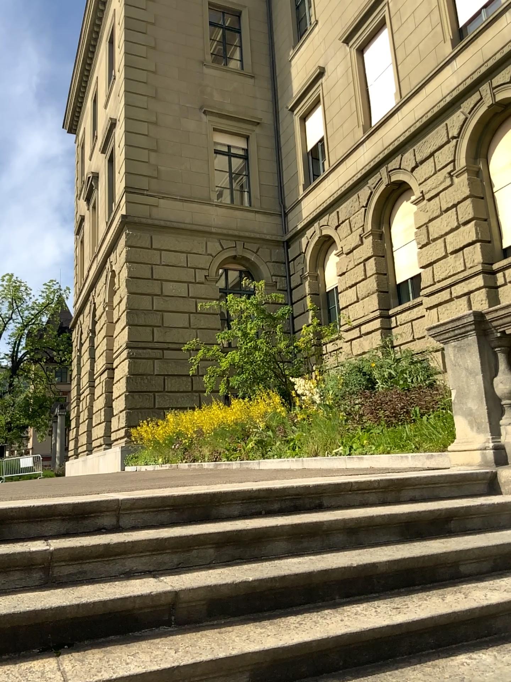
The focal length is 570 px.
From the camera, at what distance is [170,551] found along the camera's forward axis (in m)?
2.41

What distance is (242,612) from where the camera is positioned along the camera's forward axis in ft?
6.97

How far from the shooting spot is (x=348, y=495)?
315 centimetres

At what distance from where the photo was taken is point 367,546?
2.65 meters

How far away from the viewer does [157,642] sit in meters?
1.85

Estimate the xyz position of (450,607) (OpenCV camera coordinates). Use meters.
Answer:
(0.75, 1.06, 2.19)

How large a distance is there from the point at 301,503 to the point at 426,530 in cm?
65

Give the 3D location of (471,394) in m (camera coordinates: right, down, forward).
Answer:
(1.55, 0.43, 4.05)

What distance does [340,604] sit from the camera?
2199 millimetres

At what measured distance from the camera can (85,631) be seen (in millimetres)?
1954

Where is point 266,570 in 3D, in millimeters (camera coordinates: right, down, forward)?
(47, 944, 2268)

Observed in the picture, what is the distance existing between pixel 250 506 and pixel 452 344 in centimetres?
211

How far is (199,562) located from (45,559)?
0.61m

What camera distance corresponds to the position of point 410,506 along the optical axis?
3057 mm

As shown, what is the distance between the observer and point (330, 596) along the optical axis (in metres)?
2.28
